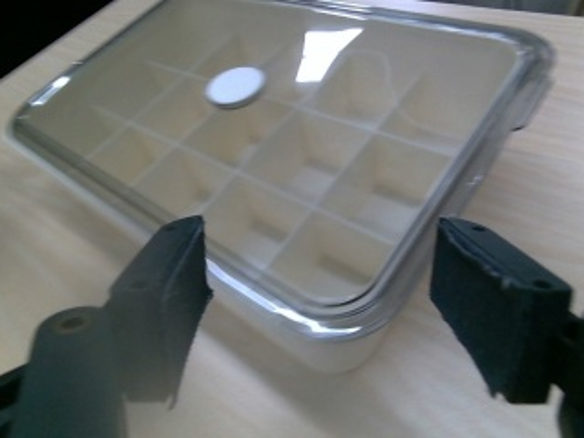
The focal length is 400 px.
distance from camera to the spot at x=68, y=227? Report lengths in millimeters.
314 mm
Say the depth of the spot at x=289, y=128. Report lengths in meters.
0.260 m
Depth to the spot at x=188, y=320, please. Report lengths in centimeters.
8.3 cm
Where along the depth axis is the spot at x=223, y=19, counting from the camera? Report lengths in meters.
0.330 m
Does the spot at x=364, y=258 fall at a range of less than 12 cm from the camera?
no
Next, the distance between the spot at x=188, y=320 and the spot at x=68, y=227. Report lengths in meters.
0.280 m
